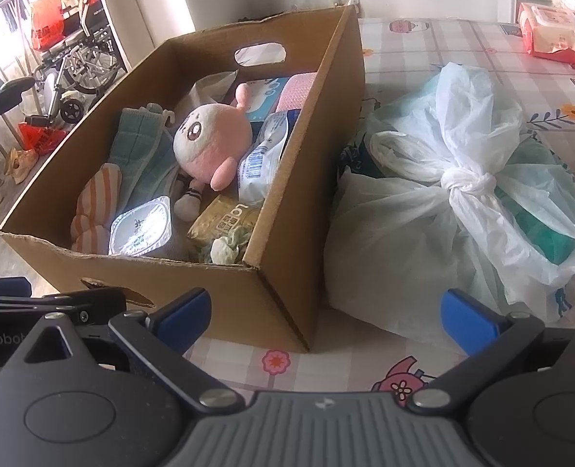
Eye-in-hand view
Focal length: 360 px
estimated depth of pixel (x=232, y=184)	36.1cm
pixel (x=225, y=114) distance from lens	35.5cm
pixel (x=296, y=91) or pixel (x=461, y=14) farther away	pixel (x=461, y=14)
